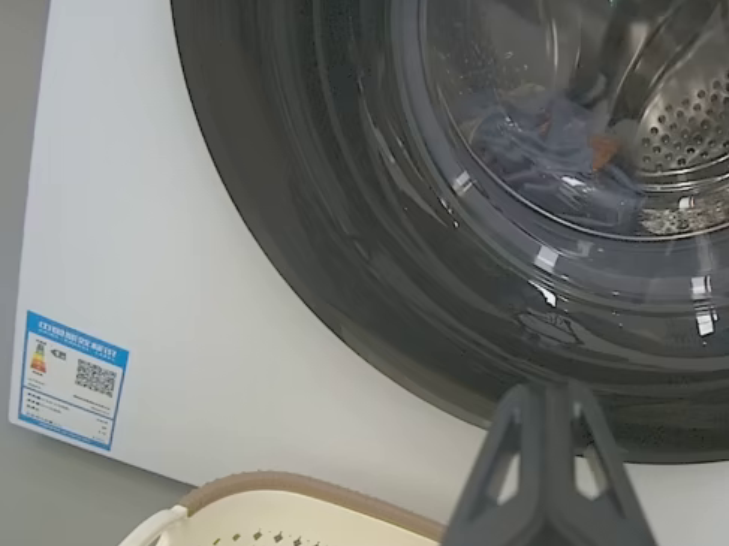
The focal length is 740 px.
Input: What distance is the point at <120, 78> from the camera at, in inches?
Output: ~16.4 inches
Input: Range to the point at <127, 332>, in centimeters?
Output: ~50.6 centimeters
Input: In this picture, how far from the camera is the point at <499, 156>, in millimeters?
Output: ~404 millimeters
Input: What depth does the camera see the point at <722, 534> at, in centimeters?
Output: ~48.9 centimeters
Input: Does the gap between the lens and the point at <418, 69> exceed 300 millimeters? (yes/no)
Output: Yes
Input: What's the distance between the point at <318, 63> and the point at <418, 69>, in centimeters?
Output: ~5.1 centimeters
